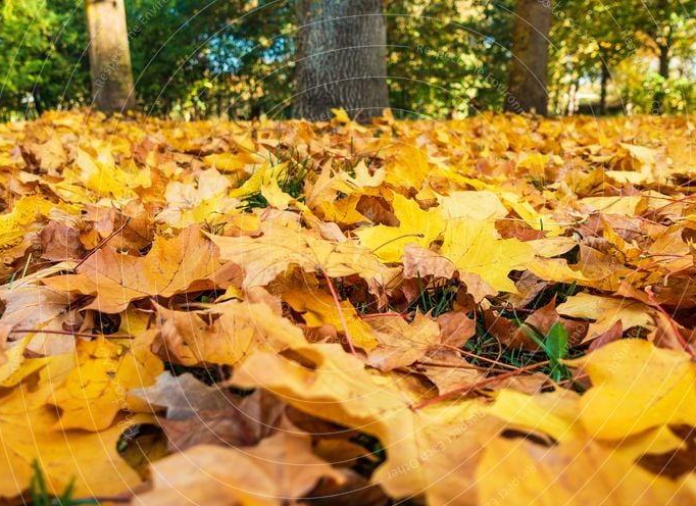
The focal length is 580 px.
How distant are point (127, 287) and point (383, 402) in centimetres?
36

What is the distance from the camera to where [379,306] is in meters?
0.72

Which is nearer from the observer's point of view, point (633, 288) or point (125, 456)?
point (125, 456)

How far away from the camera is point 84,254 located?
848 mm

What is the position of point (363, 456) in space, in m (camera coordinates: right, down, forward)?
(0.01, 0.15, 0.44)

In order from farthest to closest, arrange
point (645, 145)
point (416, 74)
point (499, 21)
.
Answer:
point (499, 21) > point (416, 74) > point (645, 145)

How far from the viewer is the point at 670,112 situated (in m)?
8.30

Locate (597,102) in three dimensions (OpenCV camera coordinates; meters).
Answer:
(6.08, -3.67, 14.16)

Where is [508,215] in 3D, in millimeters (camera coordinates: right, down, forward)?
(277, -64, 1000)

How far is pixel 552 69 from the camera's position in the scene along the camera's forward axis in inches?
311

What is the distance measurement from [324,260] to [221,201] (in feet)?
1.42

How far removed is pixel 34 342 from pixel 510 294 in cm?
56

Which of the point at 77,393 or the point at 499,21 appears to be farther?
the point at 499,21

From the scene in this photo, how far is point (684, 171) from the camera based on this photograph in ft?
4.56

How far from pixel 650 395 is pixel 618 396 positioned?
24mm

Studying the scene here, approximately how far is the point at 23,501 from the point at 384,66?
9.71 feet

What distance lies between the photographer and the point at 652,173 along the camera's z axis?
4.63 feet

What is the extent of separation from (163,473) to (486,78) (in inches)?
249

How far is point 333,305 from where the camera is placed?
66 cm

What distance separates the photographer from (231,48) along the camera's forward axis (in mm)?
5838

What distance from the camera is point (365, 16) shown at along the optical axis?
8.95 ft

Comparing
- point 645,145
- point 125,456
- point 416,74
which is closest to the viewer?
point 125,456

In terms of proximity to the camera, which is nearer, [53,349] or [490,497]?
[490,497]
